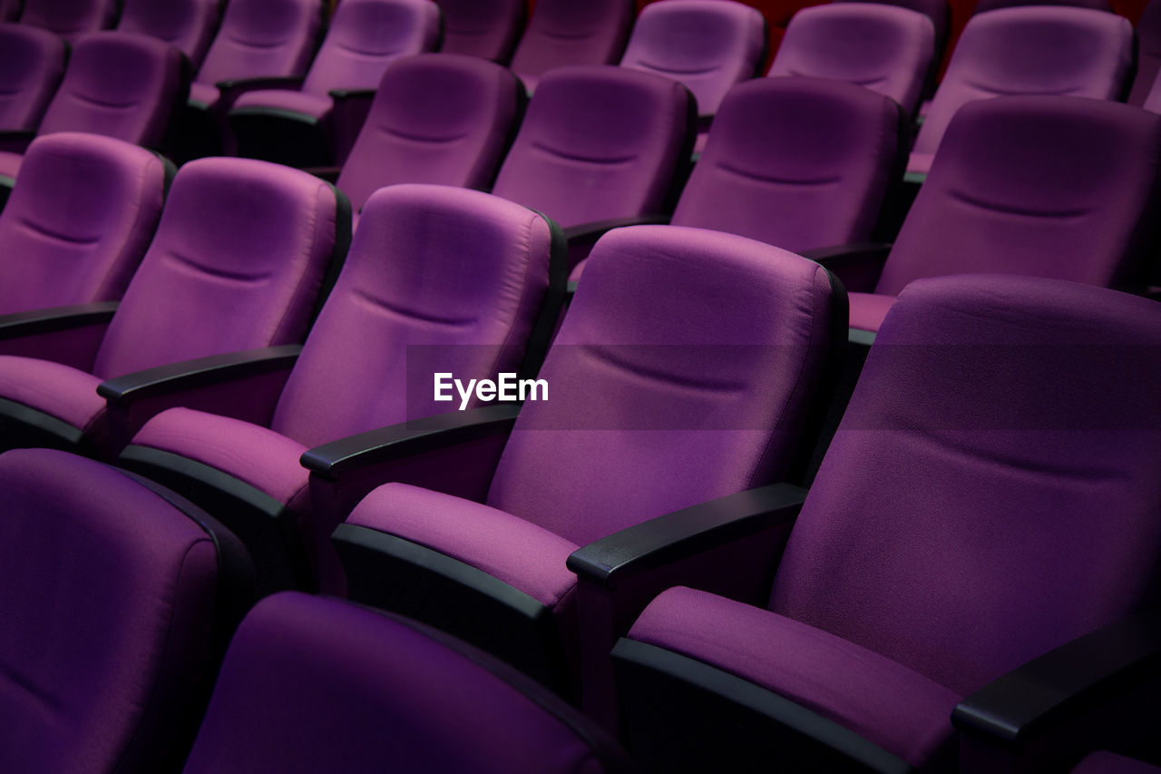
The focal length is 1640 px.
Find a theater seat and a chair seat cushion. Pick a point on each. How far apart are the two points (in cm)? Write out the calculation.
Theater seat: at (382, 703), depth ≈ 164.6 cm
Chair seat cushion: at (805, 669), depth ≈ 209.6 cm
Offset in the image plane ≈ 48.9 cm
Depth offset = 209.6 - 164.6 = 45.0 cm
Distance = √(offset in the image plane² + depth offset²) = √(48.9² + 45.0²) = 66.5 cm
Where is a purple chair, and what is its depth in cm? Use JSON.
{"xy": [609, 447], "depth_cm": 272.9}
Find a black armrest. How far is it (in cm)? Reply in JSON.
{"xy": [687, 533], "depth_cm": 234.9}
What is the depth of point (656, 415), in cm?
269.0
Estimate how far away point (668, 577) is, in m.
2.342
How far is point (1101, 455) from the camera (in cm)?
226.1
